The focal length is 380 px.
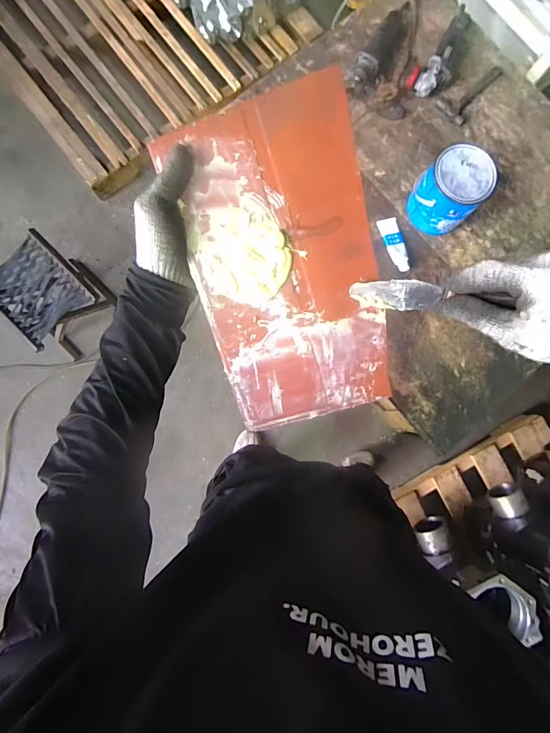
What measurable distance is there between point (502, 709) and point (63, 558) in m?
0.303

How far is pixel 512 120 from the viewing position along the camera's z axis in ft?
3.549

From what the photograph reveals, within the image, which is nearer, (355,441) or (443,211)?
(443,211)

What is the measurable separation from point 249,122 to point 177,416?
47.62 inches

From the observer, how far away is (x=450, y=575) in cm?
97.9

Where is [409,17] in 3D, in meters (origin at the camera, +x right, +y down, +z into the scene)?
(0.374, -0.975, 1.076)

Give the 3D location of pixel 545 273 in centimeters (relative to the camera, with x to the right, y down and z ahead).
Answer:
(19.9, -6.9, 28.4)

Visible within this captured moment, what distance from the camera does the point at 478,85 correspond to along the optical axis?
3.550 ft

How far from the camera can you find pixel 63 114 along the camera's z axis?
1323 mm

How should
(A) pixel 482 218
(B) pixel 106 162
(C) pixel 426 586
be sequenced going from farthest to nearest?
(B) pixel 106 162 → (A) pixel 482 218 → (C) pixel 426 586

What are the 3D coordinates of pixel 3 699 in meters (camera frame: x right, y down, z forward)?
(-0.145, 0.178, 0.206)

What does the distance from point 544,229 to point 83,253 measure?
1.506 meters

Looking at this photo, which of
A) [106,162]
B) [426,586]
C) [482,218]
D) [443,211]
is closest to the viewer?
[426,586]

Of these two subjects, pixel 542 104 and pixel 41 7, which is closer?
pixel 542 104

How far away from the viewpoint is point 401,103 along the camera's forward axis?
1.067 m

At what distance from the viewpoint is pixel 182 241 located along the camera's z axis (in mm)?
366

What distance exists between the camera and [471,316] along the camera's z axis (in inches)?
12.95

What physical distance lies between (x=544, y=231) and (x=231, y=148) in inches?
42.35

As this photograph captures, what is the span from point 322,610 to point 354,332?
235 millimetres

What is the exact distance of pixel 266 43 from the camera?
4.764 ft

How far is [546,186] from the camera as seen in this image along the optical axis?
106.0 centimetres

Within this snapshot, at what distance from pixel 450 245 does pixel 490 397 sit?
416 millimetres

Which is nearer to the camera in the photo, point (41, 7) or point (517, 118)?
point (517, 118)
